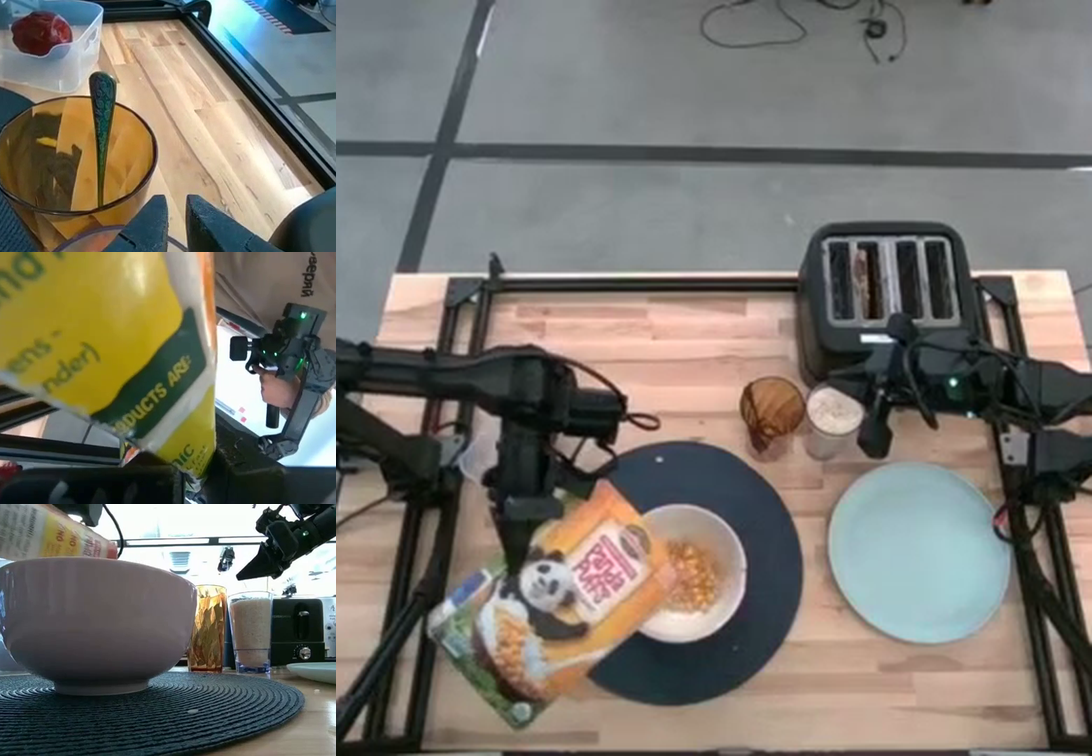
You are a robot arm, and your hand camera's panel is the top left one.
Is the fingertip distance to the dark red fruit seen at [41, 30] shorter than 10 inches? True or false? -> false
